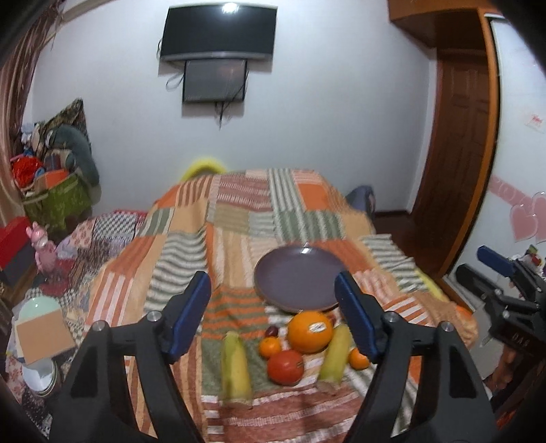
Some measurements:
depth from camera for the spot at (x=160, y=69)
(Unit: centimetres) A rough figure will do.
95
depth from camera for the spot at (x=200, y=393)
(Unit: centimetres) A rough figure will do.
18
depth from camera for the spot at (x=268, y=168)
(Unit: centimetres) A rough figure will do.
150
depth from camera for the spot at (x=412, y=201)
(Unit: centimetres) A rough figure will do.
199
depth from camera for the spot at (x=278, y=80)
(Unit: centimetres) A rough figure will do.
119
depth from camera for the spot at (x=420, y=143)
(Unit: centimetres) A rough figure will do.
172
